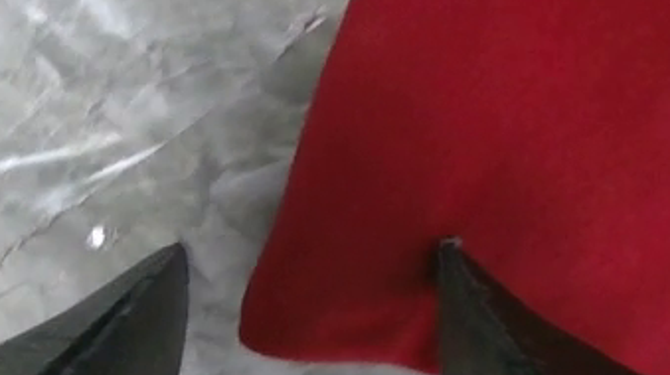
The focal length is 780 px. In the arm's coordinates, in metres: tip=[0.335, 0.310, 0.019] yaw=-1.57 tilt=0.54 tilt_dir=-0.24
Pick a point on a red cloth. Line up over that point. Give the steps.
Red cloth: pixel (643, 62)
Spot straight below the gripper: (307, 263)
Gap right in the image ≈ 0.061 m
Gap up in the image ≈ 0.038 m
Image right, in the arm's axes = (cos(yaw), sin(yaw)) = (cos(-1.57), sin(-1.57)) = (0.001, -1.000)
Image up, in the arm's axes = (-sin(yaw), cos(yaw)) = (1.000, 0.001)
Move = gap right · image right + gap up · image up = 0.061 · (0.001, -1.000) + 0.038 · (1.000, 0.001) = (0.038, -0.061) m
Goal = tip + move = (0.335, 0.310) + (0.038, -0.061) = (0.373, 0.249) m
Distance to move = √(0.038² + (-0.061)²) = 0.072 m
Already lined up (within 0.02 m)? 0.072 ≥ 0.02, so no
